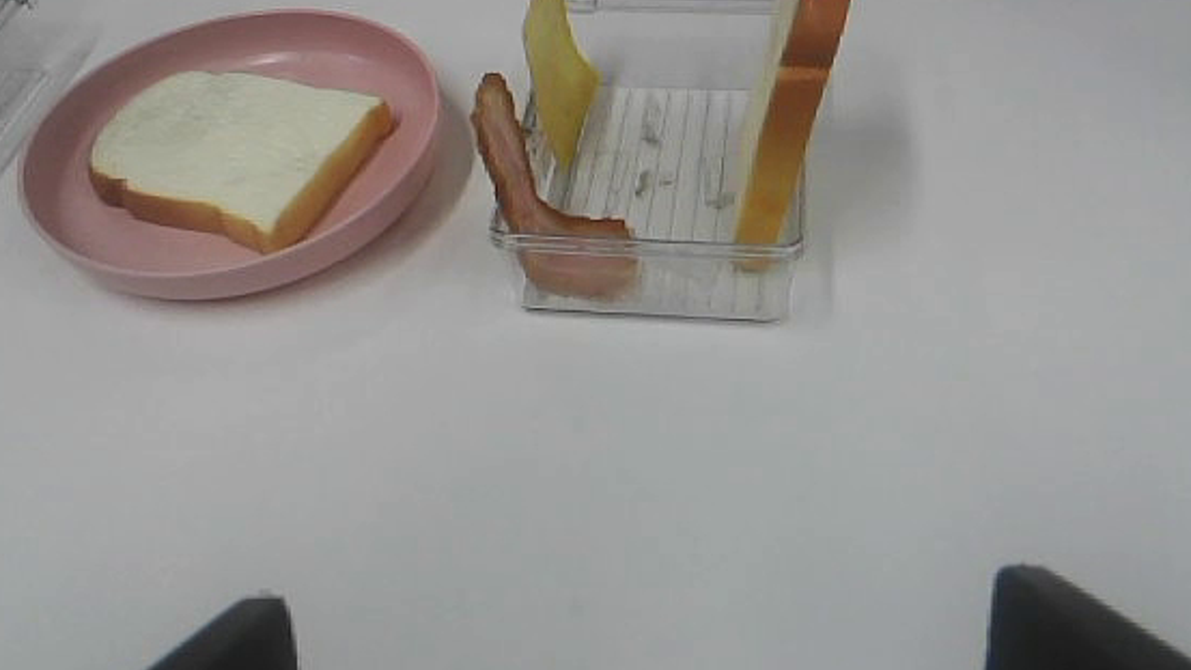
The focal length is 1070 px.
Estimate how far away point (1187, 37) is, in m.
0.598
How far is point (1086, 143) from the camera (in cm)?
54.5
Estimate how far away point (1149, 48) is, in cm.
59.4
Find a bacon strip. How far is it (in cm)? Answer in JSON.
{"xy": [604, 276], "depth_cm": 46.6}
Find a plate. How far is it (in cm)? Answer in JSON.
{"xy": [339, 50], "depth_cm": 60.3}
